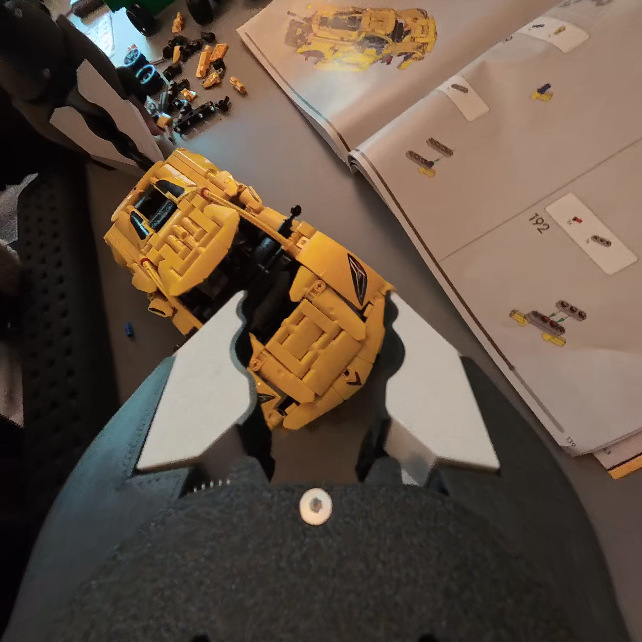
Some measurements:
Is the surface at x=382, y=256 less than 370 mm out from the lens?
Yes
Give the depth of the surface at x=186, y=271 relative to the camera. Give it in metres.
0.177 m
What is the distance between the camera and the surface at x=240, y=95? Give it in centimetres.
30.4 cm
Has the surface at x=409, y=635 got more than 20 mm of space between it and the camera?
Yes
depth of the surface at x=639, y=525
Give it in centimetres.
13.3 cm
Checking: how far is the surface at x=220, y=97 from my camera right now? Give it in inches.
12.3 in
